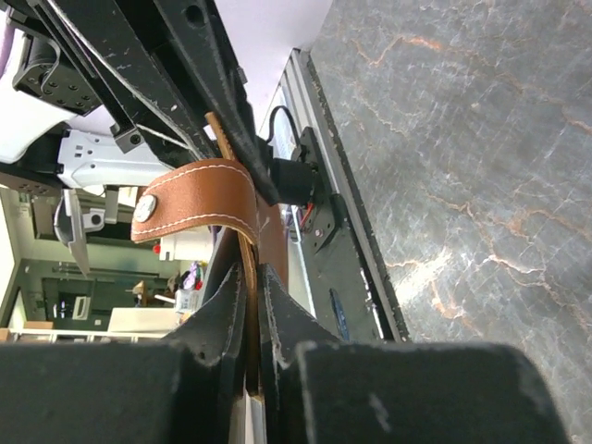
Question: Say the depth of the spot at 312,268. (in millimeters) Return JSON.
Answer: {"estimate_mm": 551}

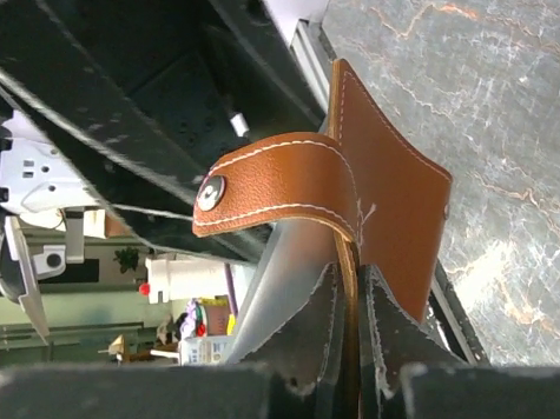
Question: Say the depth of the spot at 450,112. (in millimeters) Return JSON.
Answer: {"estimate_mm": 414}

